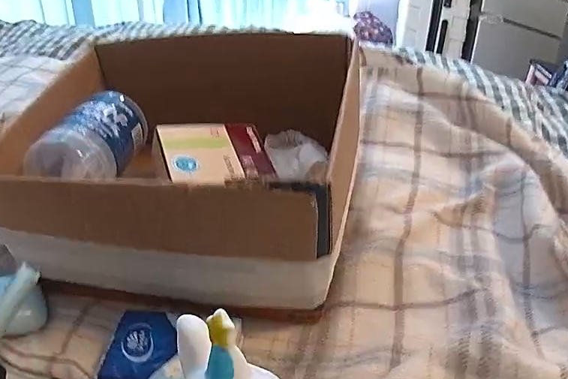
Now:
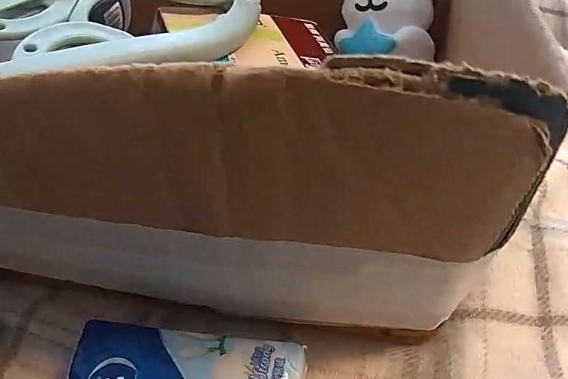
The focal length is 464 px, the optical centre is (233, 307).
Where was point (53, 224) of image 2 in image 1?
[107, 253]
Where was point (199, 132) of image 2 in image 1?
[180, 207]
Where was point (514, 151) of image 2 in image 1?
[302, 209]
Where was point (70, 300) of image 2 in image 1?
[109, 303]
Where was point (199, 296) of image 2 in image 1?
[184, 295]
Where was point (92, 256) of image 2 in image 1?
[127, 272]
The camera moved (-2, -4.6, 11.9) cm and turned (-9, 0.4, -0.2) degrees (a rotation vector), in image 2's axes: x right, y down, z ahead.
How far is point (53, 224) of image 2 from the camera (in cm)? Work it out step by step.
Match in image 1: (107, 253)
Lens distortion: too large to triangulate
Estimated depth ≈ 13.0 cm
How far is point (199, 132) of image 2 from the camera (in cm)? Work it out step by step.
Match in image 1: (180, 207)
Lens distortion: too large to triangulate
Estimated depth ≈ 8.6 cm
